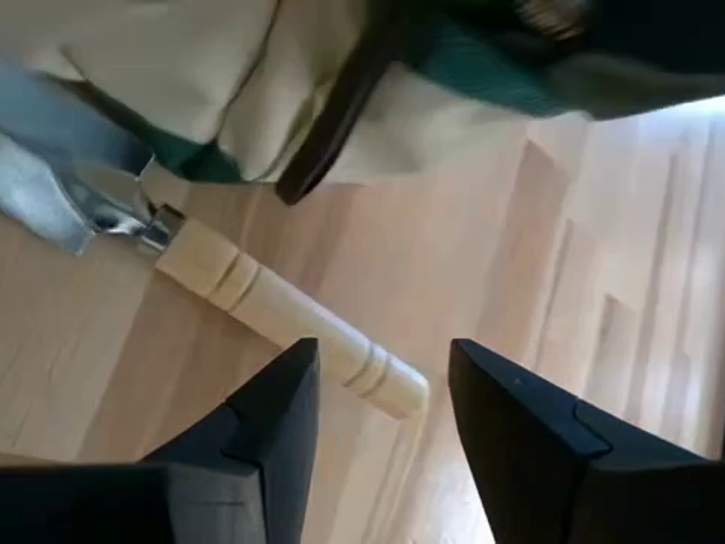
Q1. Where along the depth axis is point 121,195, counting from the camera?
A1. About 5.0 inches.

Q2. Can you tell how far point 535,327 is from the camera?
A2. About 9.0 inches.

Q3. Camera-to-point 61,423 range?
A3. About 4.7 inches.

